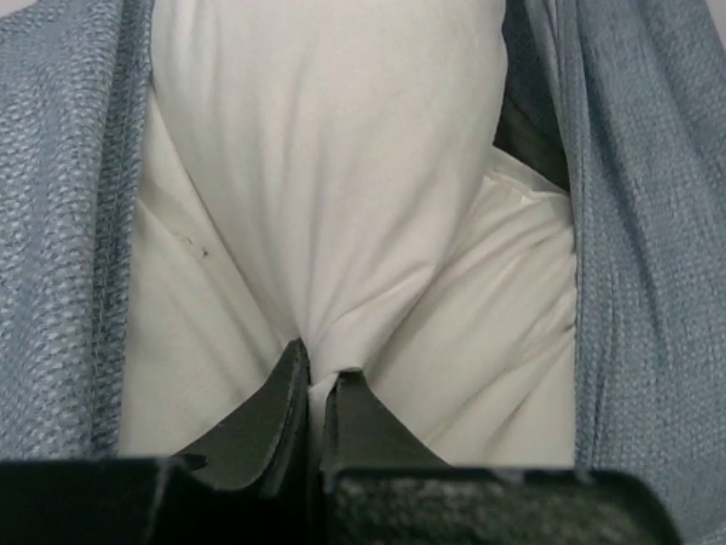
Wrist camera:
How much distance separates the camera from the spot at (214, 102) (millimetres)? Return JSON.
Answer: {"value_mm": 171}
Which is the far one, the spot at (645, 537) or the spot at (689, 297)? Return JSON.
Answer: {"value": "spot at (689, 297)"}
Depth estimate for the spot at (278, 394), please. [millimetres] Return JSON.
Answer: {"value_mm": 104}
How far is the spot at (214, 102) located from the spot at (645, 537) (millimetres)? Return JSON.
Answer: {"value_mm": 167}
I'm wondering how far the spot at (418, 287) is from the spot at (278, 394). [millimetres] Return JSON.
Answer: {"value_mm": 57}
